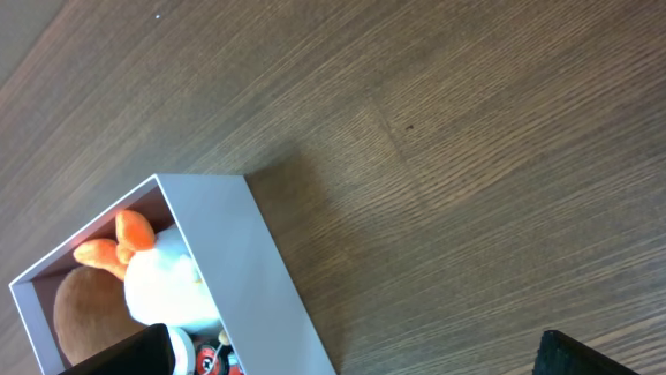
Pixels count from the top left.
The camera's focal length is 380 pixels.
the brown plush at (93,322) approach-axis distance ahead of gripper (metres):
0.151
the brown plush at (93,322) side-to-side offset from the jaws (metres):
left by 0.209
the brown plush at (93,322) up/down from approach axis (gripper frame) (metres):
down by 0.131
